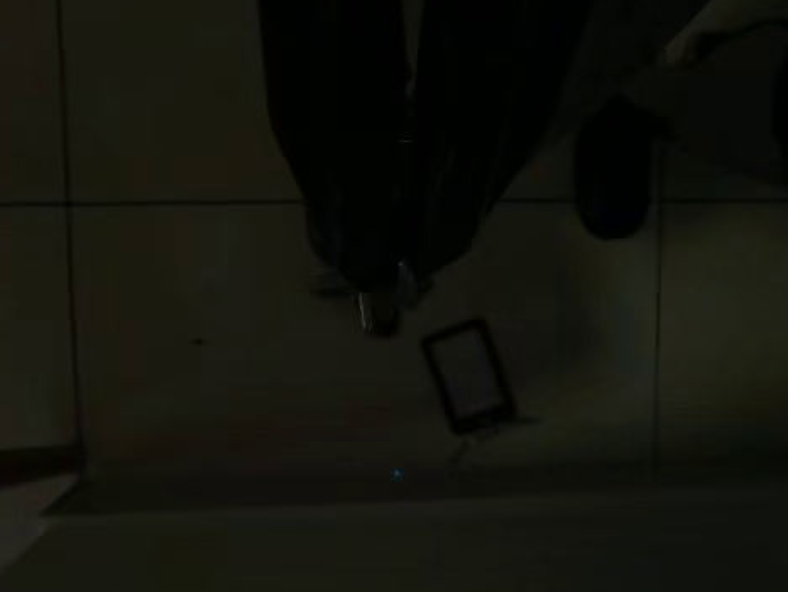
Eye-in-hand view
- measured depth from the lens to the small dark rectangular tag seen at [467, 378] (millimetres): 667
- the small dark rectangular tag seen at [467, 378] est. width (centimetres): 6.6
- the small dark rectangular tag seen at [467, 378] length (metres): 0.103
